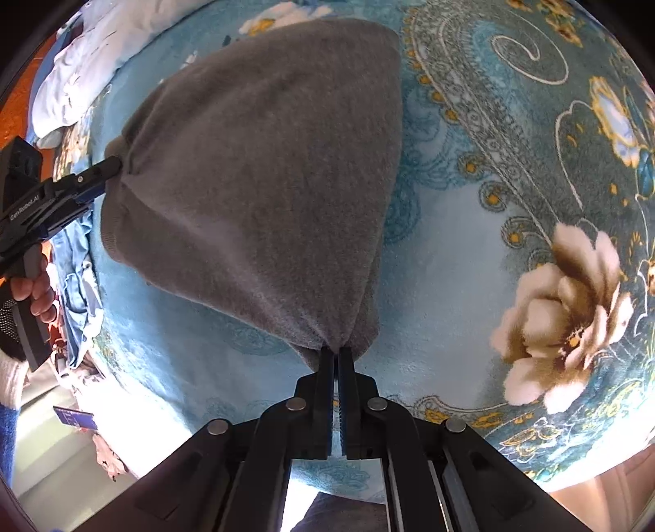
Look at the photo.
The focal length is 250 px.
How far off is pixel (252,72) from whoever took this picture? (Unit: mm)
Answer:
137 mm
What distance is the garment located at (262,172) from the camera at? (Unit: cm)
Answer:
14.2 cm
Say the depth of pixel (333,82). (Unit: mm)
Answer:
128 mm
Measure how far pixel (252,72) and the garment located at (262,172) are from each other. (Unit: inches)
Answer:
3.8 in
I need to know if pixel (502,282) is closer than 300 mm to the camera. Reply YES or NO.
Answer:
YES
